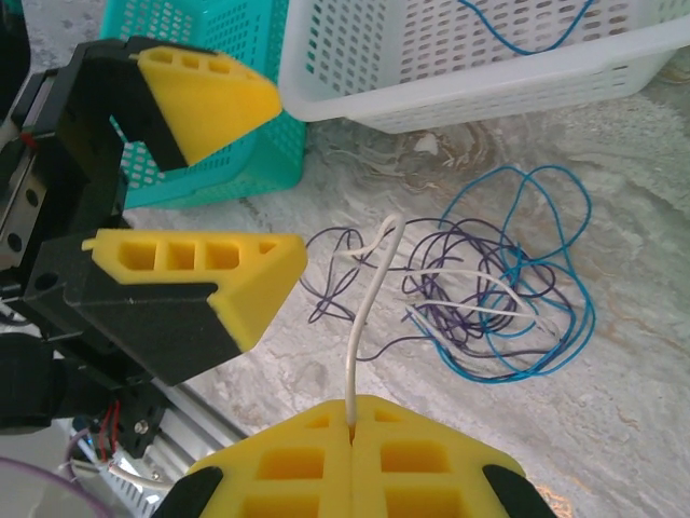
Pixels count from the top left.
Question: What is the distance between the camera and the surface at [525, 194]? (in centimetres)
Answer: The depth is 30.1 cm.

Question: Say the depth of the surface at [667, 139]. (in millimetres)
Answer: Somewhere near 263 mm.

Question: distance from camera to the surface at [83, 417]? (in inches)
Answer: It's about 17.6 in away.

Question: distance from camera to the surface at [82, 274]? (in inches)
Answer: Close to 4.3 in.

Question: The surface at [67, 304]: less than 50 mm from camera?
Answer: No.

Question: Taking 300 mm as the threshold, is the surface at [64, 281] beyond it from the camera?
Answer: No.

